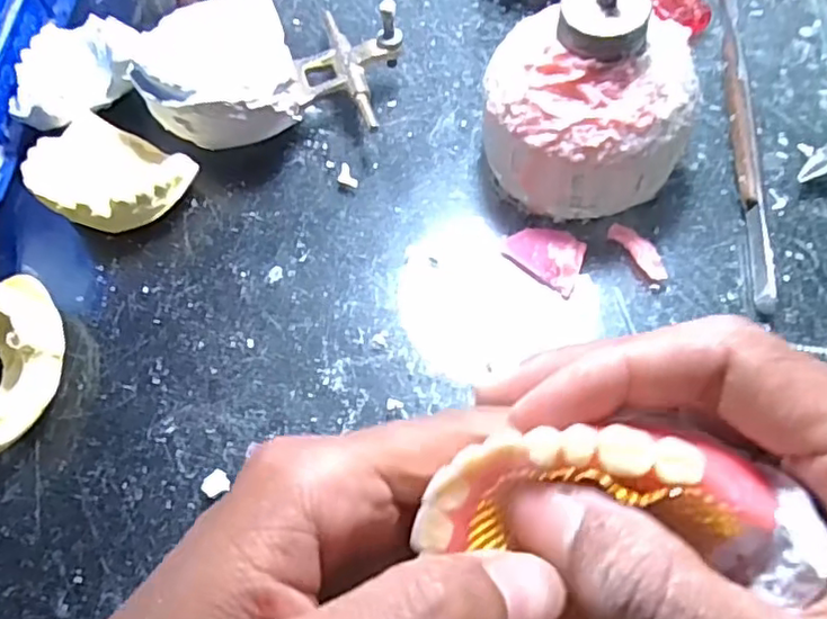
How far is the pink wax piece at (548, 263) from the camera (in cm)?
25.3
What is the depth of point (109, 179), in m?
0.255
